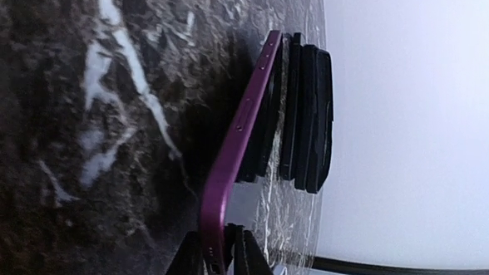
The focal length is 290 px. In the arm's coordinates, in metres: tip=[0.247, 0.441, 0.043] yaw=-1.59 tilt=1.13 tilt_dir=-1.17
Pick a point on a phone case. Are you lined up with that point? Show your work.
Phone case: pixel (305, 118)
Where the gripper would land if it went straight down: (156, 223)
Error right in the image ≈ 0.190 m
Error up in the image ≈ 0.021 m
Image right, in the arm's axes = (cos(yaw), sin(yaw)) = (cos(-1.59), sin(-1.59)) = (-0.019, -1.000)
Image up, in the arm's axes = (-sin(yaw), cos(yaw)) = (1.000, -0.019)
Move = error right × image right + error up × image up = 0.190 × (-0.019, -1.000) + 0.021 × (1.000, -0.019) = (0.017, -0.190) m
New position = tip + move = (0.247, 0.441) + (0.017, -0.190) = (0.264, 0.251) m
Length of the move = √(0.017² + (-0.190)²) = 0.191 m
Lined up (within 0.02 m)? 0.191 ≥ 0.02, so no
